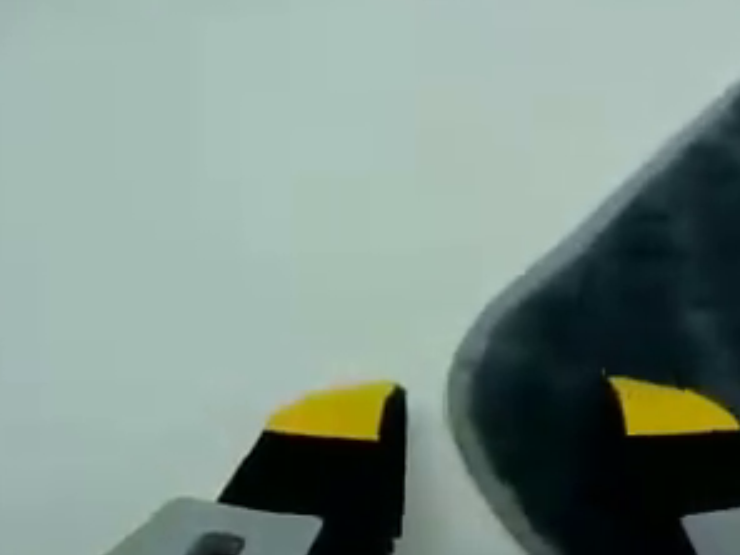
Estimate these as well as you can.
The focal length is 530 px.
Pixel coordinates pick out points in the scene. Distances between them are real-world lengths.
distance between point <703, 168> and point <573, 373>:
3.7 in
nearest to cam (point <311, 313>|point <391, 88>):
Point <311, 313>
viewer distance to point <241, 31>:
10.8 in
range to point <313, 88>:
9.1 in
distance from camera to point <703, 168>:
6.3 in
